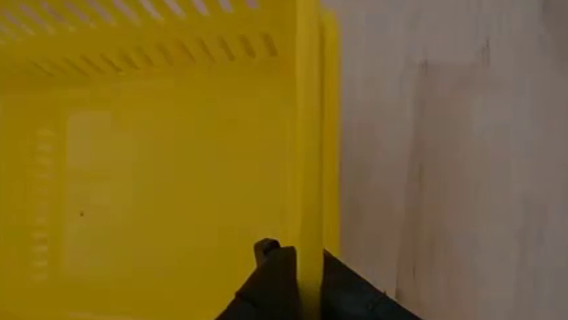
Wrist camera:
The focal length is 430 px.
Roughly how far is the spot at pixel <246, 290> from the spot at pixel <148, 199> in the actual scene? 11.2 centimetres
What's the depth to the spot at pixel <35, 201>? 18.5 centimetres
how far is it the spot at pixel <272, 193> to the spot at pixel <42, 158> 10.7 centimetres
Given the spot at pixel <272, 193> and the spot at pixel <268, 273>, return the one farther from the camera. The spot at pixel <272, 193>
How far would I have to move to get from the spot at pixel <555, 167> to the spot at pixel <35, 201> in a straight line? 22.8 centimetres
